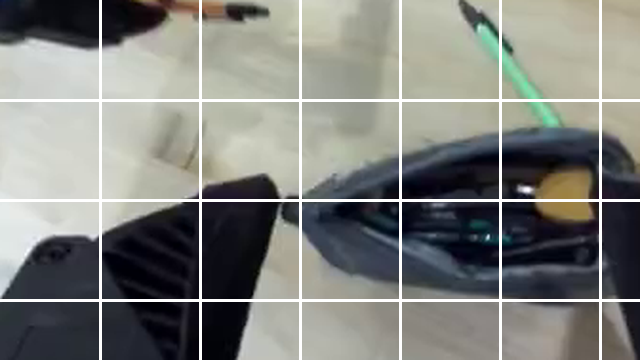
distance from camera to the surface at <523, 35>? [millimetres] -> 509 millimetres
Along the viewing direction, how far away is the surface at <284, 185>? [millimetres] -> 577 millimetres
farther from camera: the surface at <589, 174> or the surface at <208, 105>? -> The surface at <208, 105>
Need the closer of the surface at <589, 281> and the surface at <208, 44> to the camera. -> The surface at <589, 281>
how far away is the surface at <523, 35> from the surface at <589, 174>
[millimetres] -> 137 millimetres
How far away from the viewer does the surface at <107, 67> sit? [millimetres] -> 714 millimetres
